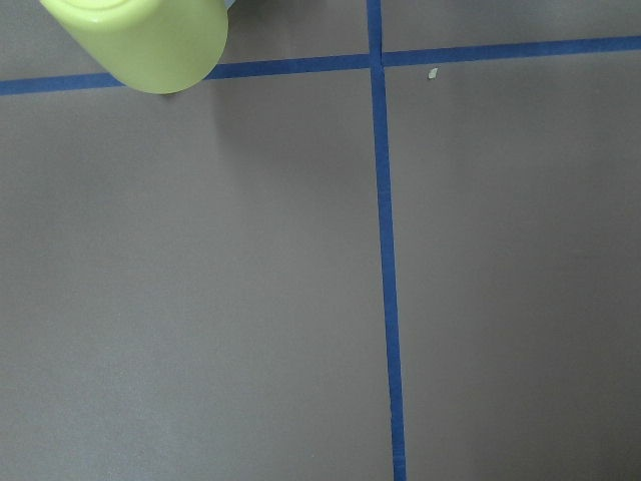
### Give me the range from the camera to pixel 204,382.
about 35.8 cm

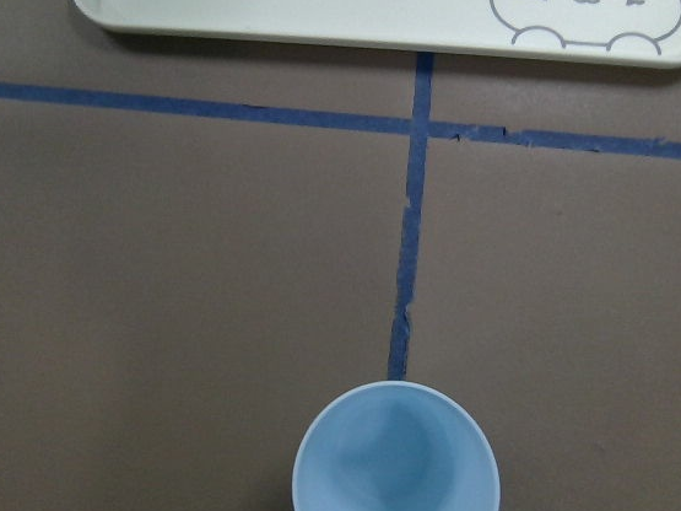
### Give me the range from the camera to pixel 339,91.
about 32.9 cm

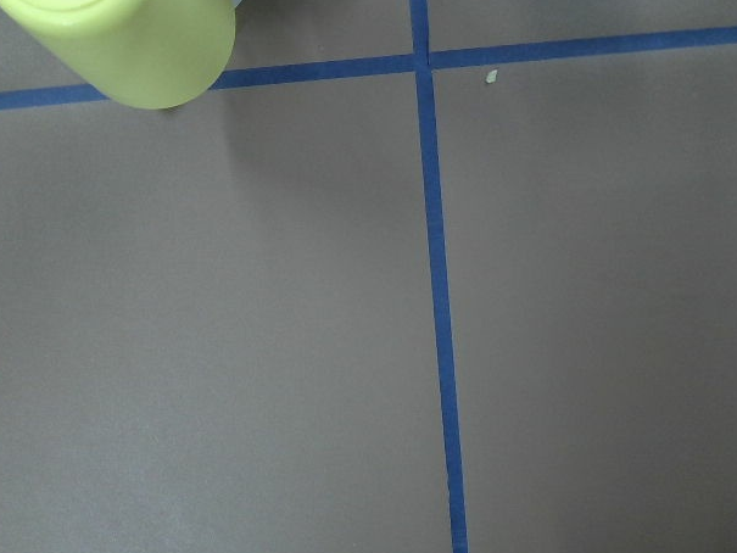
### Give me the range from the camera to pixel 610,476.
about 36.0 cm

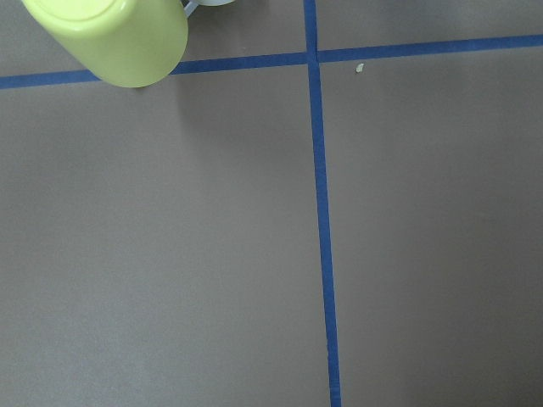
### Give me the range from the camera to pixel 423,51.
about 33.6 cm

